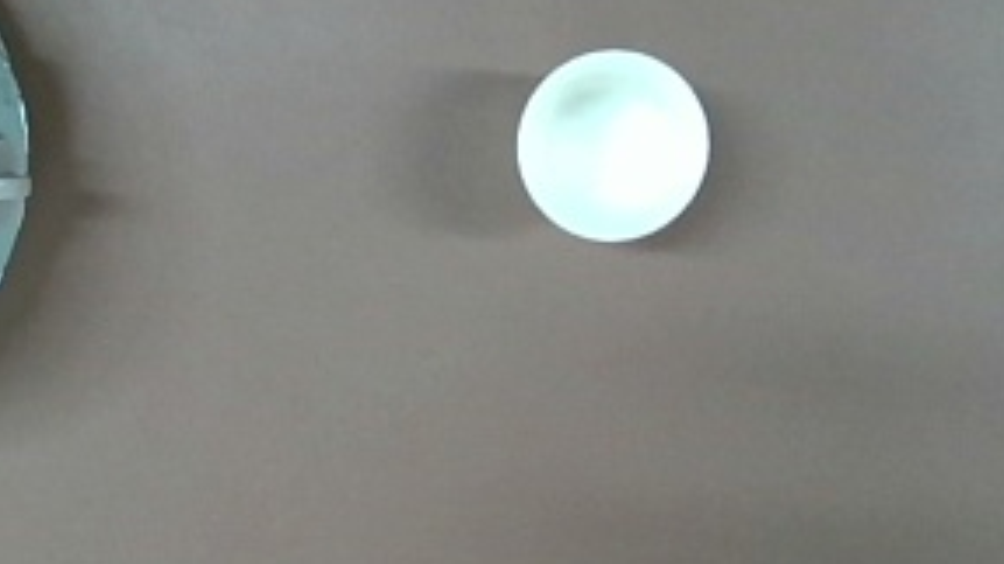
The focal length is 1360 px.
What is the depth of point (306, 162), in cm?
64.3
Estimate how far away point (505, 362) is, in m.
0.649
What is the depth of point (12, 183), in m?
0.581
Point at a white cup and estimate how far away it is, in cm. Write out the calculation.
Position in the image: (610, 124)
Endpoints: (519, 145), (708, 145)
Apparent size = 708 − 519 = 189 px
Real size ≈ 7.7 cm
Distance from the camera = focal length × real size ÷ apparent size = 1360 × 7.7 ÷ 189 = 55.4 cm
